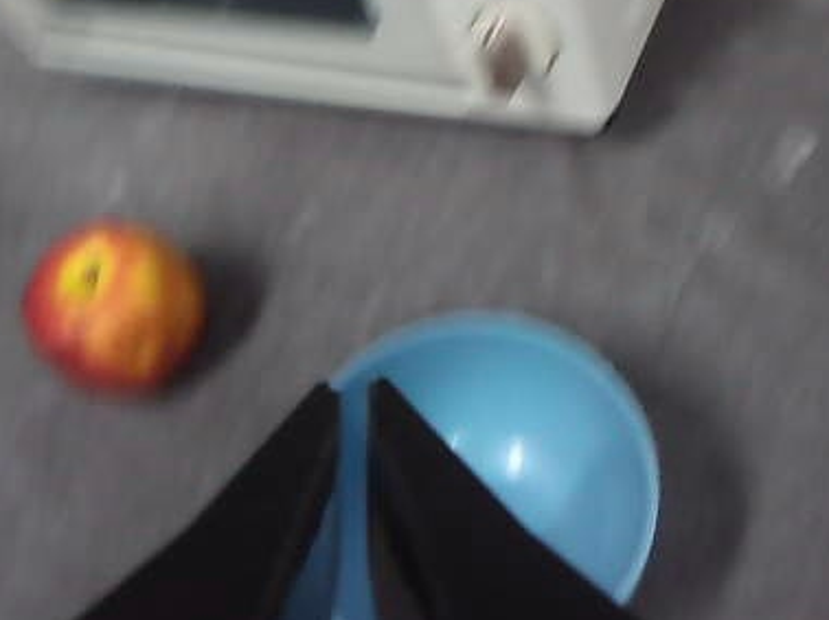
**Nudging the apple so it sits further from the image's vertical centre line means moving it which way, right or left?**
left

**To get the apple more centred, should the arm rotate the camera a bit left?**
yes

